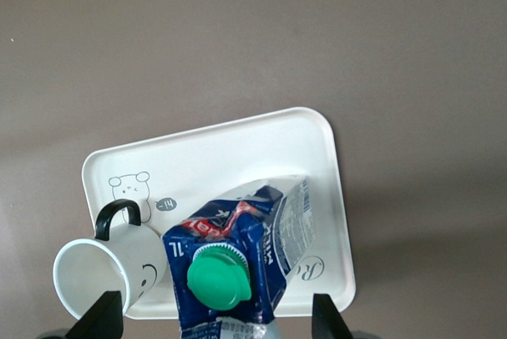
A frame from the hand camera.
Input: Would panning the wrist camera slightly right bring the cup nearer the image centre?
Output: no
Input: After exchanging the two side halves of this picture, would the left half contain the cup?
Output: no
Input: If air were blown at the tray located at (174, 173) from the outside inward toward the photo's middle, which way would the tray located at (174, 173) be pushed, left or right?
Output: right
